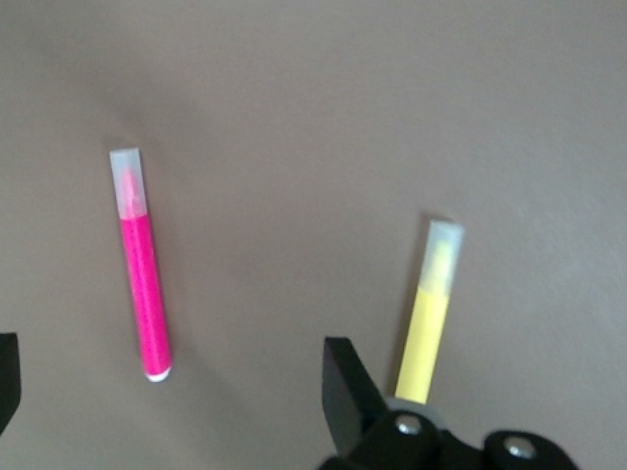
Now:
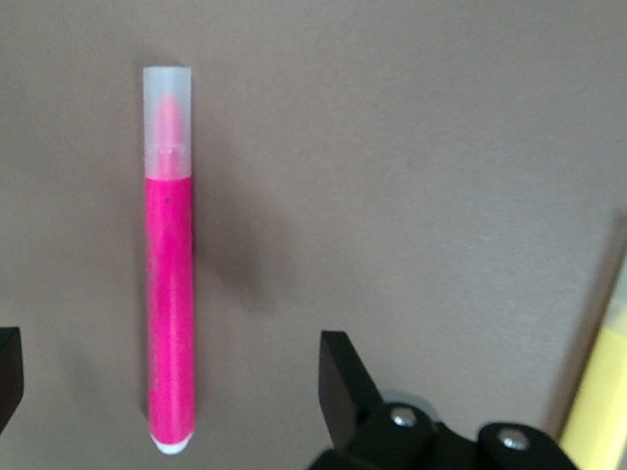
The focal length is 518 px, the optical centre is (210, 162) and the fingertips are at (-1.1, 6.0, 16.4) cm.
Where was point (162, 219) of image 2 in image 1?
[132, 240]
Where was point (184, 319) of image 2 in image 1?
[155, 299]
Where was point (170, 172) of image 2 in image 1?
[133, 213]
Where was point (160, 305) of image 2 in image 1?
[137, 291]
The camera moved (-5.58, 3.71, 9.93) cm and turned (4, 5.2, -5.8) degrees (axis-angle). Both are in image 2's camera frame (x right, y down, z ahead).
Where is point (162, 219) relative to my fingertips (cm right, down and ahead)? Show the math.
Match in image 1: (132, 240)
Lens distortion: small
Corrected for the turn = (132, 240) rotated by (-4, -5.2, 5.8) degrees = (72, 268)
Shift in x = 72 − 162 = -90 px
Pixels from centre = 72 − 210 = -138 px
Depth = (focal length × move right − pixels from centre × move ahead) / shift = (518 × (-5.58) − (-138) × 9.93) / (-90) = (-2890.44 − (-1370.34)) / (-90) = -1520.1 / (-90) = 16.9 cm
Right of the camera = (x − centre x) × depth / focal length = (162 − 210) × 16.9 / 518 = -1.6 cm
Down from the camera = (y − centre y) × depth / focal length = (219 − 162) × 16.9 / 518 = 1.9 cm
Offset = (right, down, depth) − fingertips = (-1.6, 1.9, 16.9) − (-1.1, 6.0, 16.4) = (-0.5, -4.1, 0.5) cm
Between the fingers? no
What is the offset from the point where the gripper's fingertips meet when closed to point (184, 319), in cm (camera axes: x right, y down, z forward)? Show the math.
Match in image 1: (155, 299)
Lens distortion: small
Corrected for the turn = (155, 299) rotated by (-4, -5.2, 5.8) degrees = (89, 332)
Shift in x = 89 − 184 = -95 px
Pixels from centre = 89 − 210 = -121 px
Depth = (focal length × move right − pixels from centre × move ahead) / shift = (518 × (-5.58) − (-121) × 9.93) / (-95) = (-2890.44 − (-1201.53)) / (-95) = -1688.91 / (-95) = 17.8 cm
Right of the camera = (x − centre x) × depth / focal length = (184 − 210) × 17.8 / 518 = -0.9 cm
Down from the camera = (y − centre y) × depth / focal length = (319 − 162) × 17.8 / 518 = 5.4 cm
Offset = (right, down, depth) − fingertips = (-0.9, 5.4, 17.8) − (-1.1, 6.0, 16.4) = (0.2, -0.6, 1.4) cm
Between the fingers? maybe
